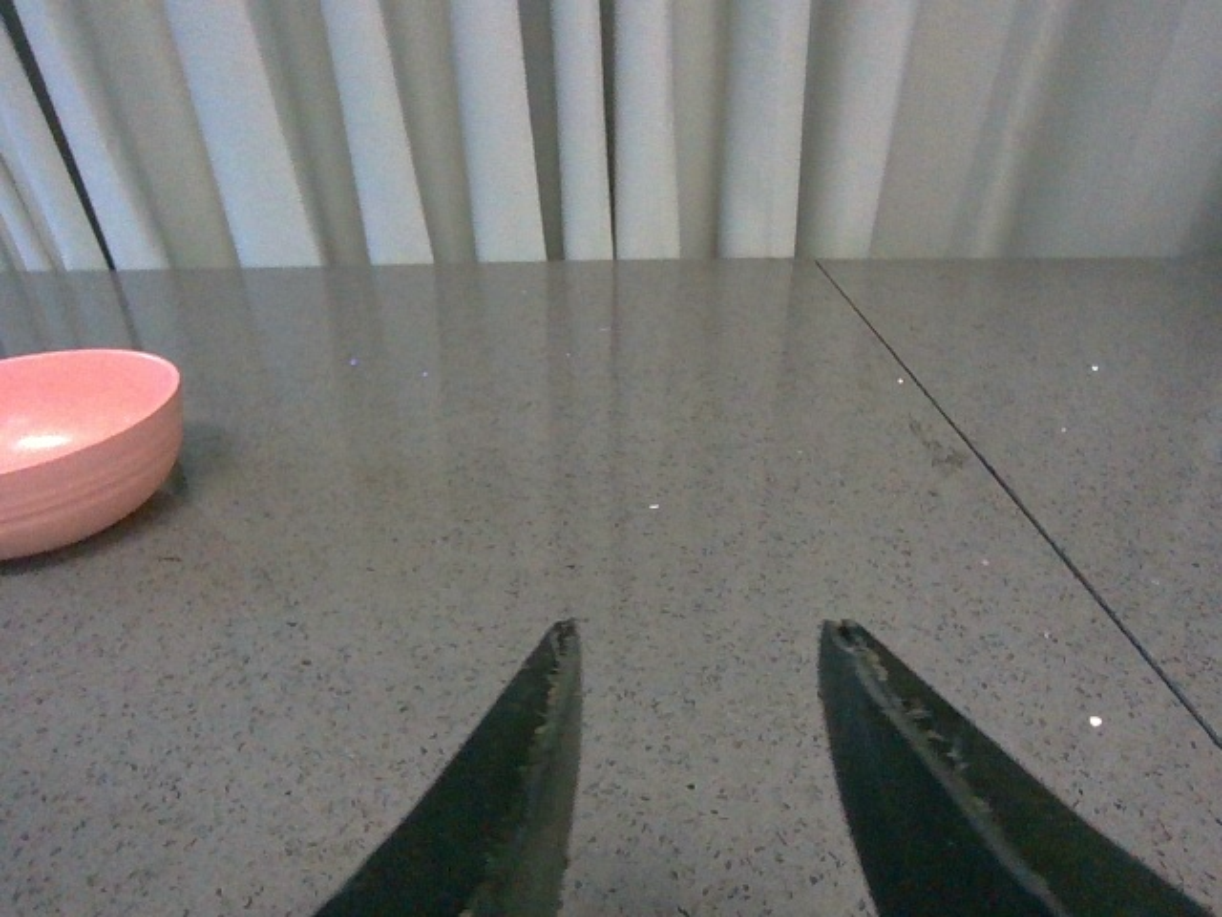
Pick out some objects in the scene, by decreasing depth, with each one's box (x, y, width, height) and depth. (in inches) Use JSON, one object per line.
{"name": "white curtain", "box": [0, 0, 1222, 269], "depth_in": 26.9}
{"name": "pink bowl", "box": [0, 350, 181, 210], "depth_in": 15.0}

